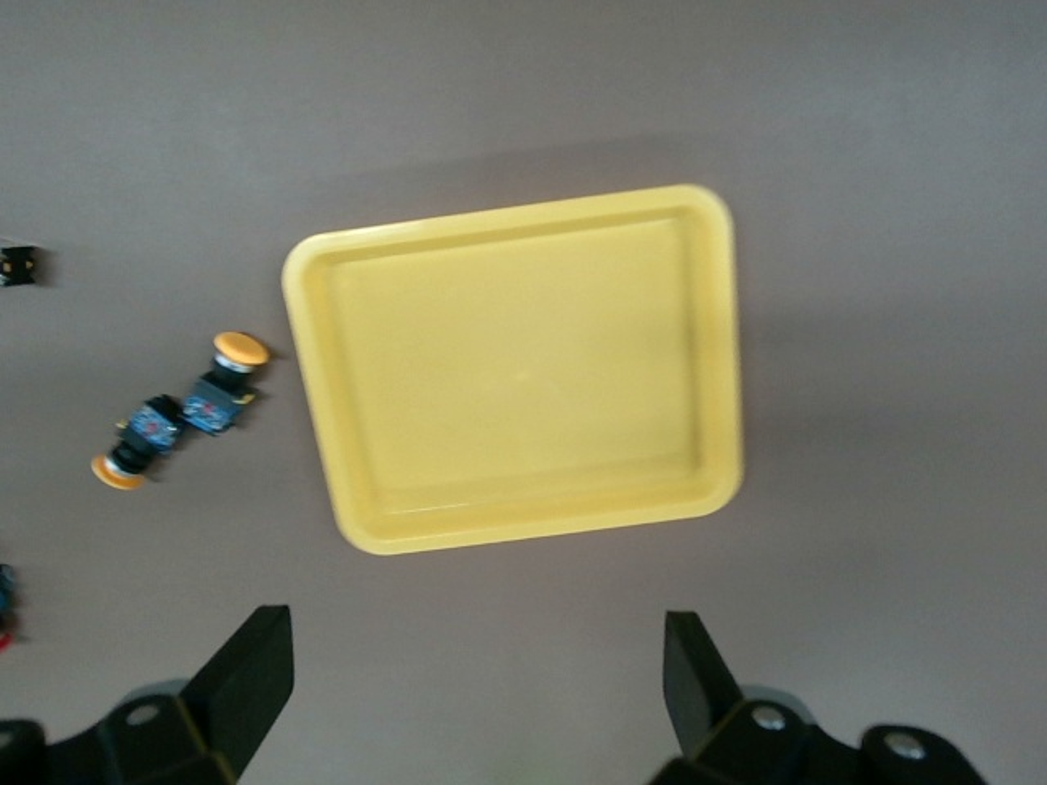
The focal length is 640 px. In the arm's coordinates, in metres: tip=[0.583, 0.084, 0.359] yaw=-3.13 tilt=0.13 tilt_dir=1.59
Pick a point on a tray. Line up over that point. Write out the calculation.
Tray: pixel (516, 386)
Where the gripper would land: (509, 361)
Offset right in the picture ≈ 0.005 m
Offset up in the picture ≈ -0.021 m
Picture right, in the arm's axes = (cos(yaw), sin(yaw)) = (cos(-3.13), sin(-3.13)) = (-1.000, -0.012)
Picture up, in the arm's axes = (-sin(yaw), cos(yaw)) = (0.012, -1.000)
Move = offset right × picture right + offset up × picture up = 0.005 × (-1.000, -0.012) + (-0.021) × (0.012, -1.000) = (-0.005, 0.021) m
New position = tip + move = (0.583, 0.084) + (-0.005, 0.021) = (0.578, 0.105) m
Distance to move = √((-0.005)² + 0.021²) = 0.022 m
Lined up to begin with (within 0.02 m)? 0.022 ≥ 0.02, so no
